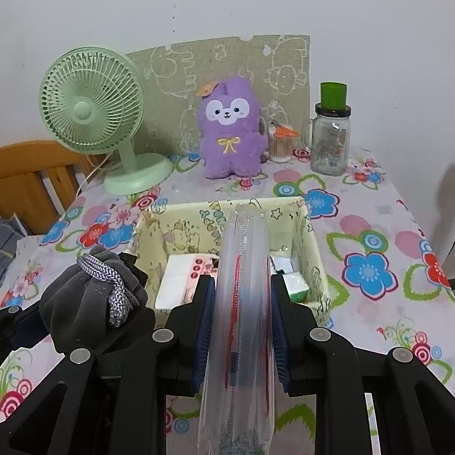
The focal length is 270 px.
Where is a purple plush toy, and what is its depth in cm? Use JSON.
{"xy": [231, 129], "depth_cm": 52.2}
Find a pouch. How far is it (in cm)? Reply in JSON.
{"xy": [88, 301], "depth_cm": 10.4}
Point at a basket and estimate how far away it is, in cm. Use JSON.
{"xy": [313, 248], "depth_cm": 24.8}
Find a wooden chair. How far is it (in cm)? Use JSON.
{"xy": [17, 173], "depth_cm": 70.2}
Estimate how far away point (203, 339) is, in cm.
8.3
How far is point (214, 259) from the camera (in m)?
0.319
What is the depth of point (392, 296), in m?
0.296
